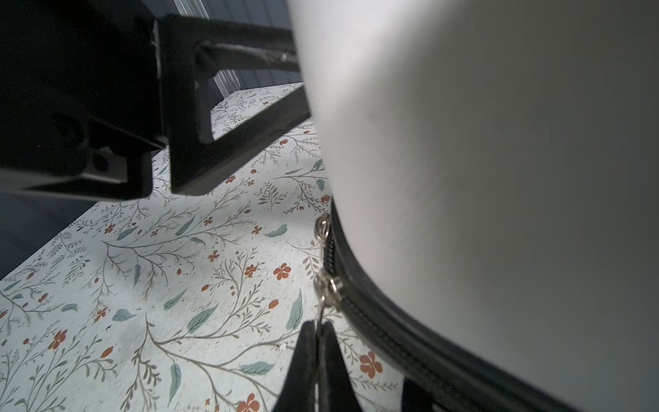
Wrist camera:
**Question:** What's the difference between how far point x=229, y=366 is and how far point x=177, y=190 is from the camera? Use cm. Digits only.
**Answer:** 9.1

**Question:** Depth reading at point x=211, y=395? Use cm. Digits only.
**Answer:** 17.0

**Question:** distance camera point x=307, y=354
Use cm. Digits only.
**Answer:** 7.3

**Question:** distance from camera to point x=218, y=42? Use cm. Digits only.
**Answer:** 8.7

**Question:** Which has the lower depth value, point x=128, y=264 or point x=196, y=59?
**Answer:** point x=196, y=59

